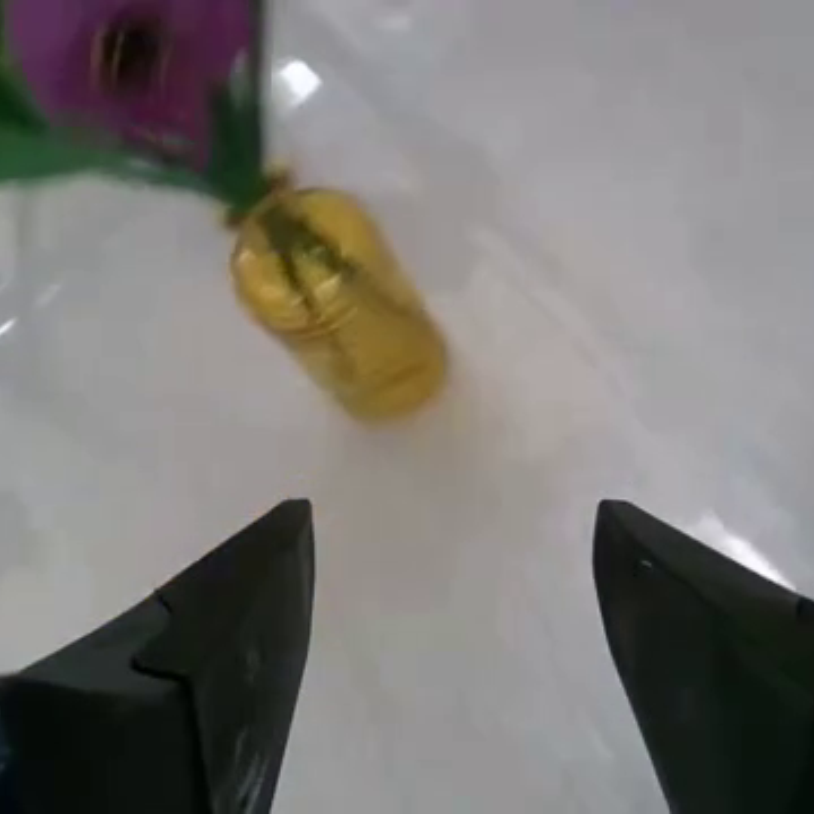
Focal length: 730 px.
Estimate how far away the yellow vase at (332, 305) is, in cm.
28.3
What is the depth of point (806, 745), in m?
0.061
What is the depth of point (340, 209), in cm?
27.5
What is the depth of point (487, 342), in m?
0.343
